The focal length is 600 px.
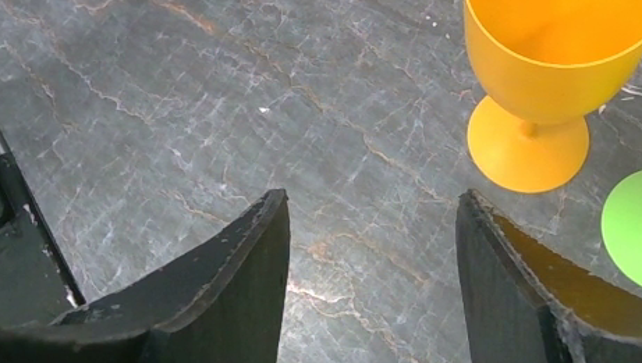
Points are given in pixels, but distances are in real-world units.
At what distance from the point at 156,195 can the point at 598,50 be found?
0.285m

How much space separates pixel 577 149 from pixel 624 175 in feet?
0.103

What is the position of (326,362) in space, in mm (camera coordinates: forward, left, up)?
(351, -4, -102)

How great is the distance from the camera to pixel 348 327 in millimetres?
354

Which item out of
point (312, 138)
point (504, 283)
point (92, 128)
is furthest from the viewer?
point (92, 128)

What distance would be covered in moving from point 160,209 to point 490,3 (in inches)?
9.86

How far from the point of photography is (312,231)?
0.378 meters

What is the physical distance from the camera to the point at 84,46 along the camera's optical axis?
1.527 ft

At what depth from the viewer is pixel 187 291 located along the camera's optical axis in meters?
0.088

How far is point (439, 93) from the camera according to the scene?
0.389m

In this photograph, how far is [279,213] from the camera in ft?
0.431

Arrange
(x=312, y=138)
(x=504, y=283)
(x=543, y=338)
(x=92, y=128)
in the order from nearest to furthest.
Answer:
(x=543, y=338) → (x=504, y=283) → (x=312, y=138) → (x=92, y=128)

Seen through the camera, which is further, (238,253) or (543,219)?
(543,219)

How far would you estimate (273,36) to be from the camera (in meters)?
0.432

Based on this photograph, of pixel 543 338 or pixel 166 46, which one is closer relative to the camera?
pixel 543 338

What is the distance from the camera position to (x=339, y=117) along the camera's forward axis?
40.0 cm

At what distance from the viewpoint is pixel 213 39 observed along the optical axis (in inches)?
17.40

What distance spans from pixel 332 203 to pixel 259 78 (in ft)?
0.354

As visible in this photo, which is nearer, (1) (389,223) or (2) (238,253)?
(2) (238,253)

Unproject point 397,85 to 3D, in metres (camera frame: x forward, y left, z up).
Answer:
(0.398, -0.052, 0.065)

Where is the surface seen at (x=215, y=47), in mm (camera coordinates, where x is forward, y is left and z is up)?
(439, 76, 97)

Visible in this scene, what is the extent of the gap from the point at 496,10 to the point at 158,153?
25.1cm

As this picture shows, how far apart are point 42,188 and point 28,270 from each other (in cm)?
5.7
